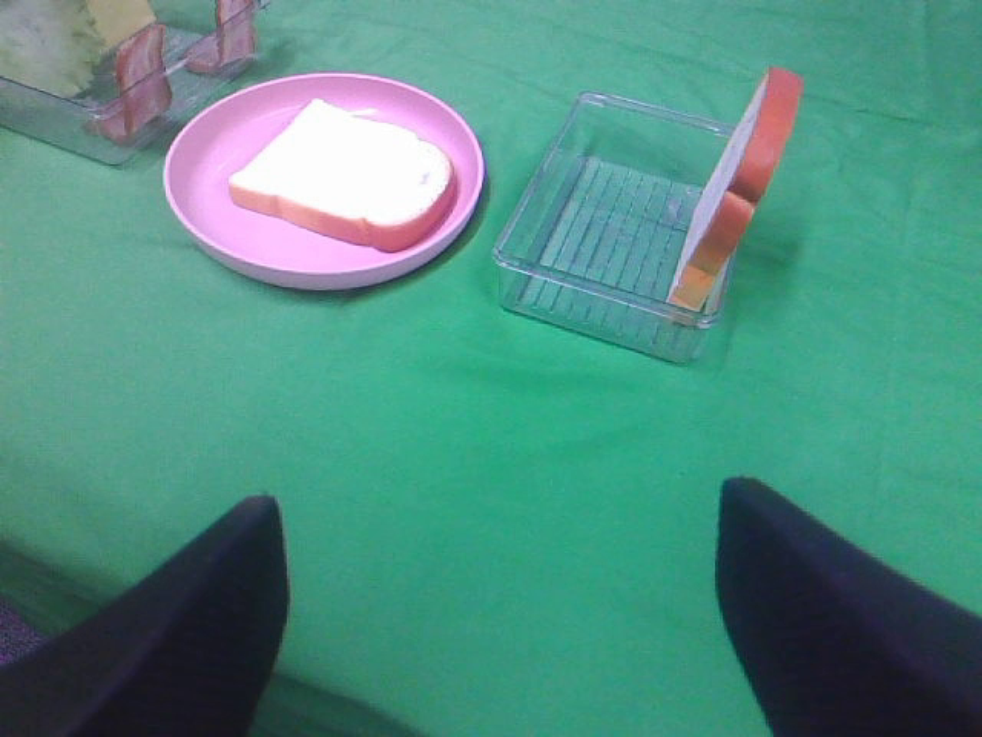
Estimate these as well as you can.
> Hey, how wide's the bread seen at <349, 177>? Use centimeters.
The bread seen at <349, 177>: about 13.1cm.
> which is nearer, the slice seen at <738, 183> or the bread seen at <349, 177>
The slice.
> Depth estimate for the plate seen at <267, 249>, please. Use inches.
The plate seen at <267, 249> sits about 19.2in away.
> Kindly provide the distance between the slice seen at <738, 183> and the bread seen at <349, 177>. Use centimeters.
I'd say 24.4cm.
